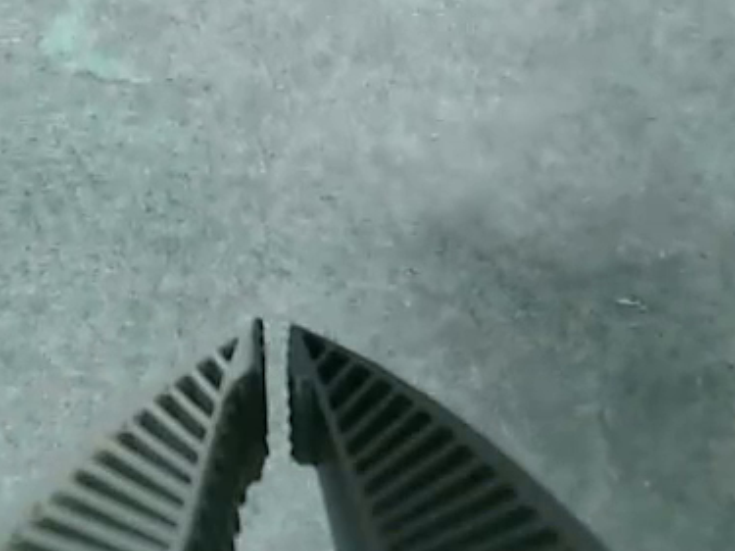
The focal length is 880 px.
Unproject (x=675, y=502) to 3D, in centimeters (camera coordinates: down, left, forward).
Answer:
(5.3, -7.2, 21.7)

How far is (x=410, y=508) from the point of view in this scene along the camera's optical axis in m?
0.095

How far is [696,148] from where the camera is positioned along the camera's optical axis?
0.229m

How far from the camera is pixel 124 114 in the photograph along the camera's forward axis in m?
0.230

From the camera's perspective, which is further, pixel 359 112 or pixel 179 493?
pixel 359 112

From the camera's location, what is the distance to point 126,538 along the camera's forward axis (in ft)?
0.292

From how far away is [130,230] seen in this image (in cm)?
22.6

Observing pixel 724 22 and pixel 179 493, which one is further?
pixel 724 22

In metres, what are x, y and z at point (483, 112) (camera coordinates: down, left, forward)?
(-0.043, -0.030, 0.230)

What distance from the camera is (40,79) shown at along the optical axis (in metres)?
0.231

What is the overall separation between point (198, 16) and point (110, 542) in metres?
0.175

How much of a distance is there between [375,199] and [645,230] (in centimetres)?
6.9

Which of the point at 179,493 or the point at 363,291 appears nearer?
the point at 179,493

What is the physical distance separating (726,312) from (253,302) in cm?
11.7

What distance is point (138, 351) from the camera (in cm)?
22.1

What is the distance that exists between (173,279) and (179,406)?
0.117 meters

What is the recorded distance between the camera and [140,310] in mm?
223

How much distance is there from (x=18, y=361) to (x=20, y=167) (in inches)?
1.97

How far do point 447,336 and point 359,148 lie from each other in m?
0.053

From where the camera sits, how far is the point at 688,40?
233 mm

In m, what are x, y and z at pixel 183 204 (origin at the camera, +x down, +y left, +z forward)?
(-0.018, 0.048, 0.226)
